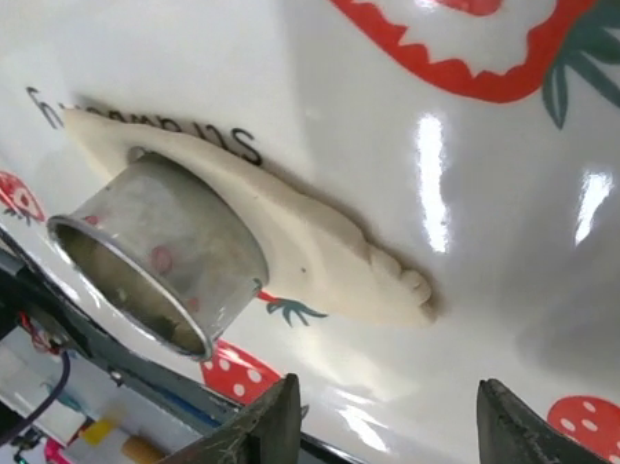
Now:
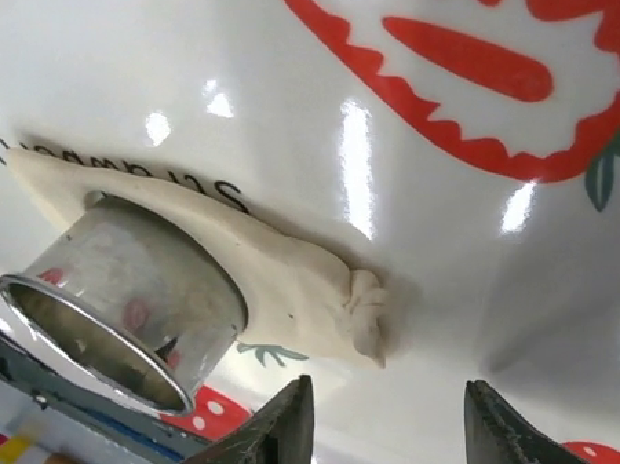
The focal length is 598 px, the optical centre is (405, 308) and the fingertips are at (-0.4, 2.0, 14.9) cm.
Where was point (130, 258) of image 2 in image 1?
[158, 203]
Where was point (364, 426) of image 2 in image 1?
[388, 395]
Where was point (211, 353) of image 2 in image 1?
[231, 300]
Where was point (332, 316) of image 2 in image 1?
[348, 275]
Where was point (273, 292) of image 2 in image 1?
[289, 246]
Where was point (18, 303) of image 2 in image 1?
[65, 245]
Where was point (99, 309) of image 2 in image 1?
[132, 250]
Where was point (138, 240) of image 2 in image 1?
[167, 189]
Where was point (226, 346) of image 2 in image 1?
[248, 296]
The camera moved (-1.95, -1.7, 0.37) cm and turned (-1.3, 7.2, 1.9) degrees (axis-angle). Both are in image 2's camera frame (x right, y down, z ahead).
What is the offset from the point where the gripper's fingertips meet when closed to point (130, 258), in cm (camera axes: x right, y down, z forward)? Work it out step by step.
In image 1: (158, 203)
Lens distortion: small
Corrected for the turn = (158, 203) rotated by (1.3, -7.2, -1.9) degrees = (59, 192)
Shift in x = 59 - 130 = -71 px
Pixels from centre = 59 - 405 = -346 px
Depth = (focal length * move right - pixels from centre * move ahead) / shift = (598 * (-1.95) - (-346) * 0.37) / (-71) = (-1166.1 - (-128.02)) / (-71) = -1038.08 / (-71) = 14.6 cm
Right of the camera = (x - centre x) * depth / focal length = (130 - 405) * 14.6 / 598 = -6.7 cm
Down from the camera = (y - centre y) * depth / focal length = (258 - 308) * 14.6 / 598 = -1.2 cm
Offset = (right, down, depth) - fingertips = (-6.7, -1.2, 14.6) - (-0.4, 2.0, 14.9) = (-6.3, -3.2, -0.3) cm
Between the fingers? no
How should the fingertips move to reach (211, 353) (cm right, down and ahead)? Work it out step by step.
In image 1: (231, 300)
Lens distortion: small
Corrected for the turn = (231, 300) rotated by (1.3, -7.2, -1.9) degrees = (145, 293)
Shift in x = 145 - 211 = -66 px
Pixels from centre = 145 - 405 = -260 px
Depth = (focal length * move right - pixels from centre * move ahead) / shift = (598 * (-1.95) - (-260) * 0.37) / (-66) = (-1166.1 - (-96.2)) / (-66) = -1069.9 / (-66) = 16.2 cm
Right of the camera = (x - centre x) * depth / focal length = (211 - 405) * 16.2 / 598 = -5.3 cm
Down from the camera = (y - centre y) * depth / focal length = (353 - 308) * 16.2 / 598 = 1.2 cm
Offset = (right, down, depth) - fingertips = (-5.3, 1.2, 16.2) - (-0.4, 2.0, 14.9) = (-4.9, -0.8, 1.3) cm
Between the fingers? maybe
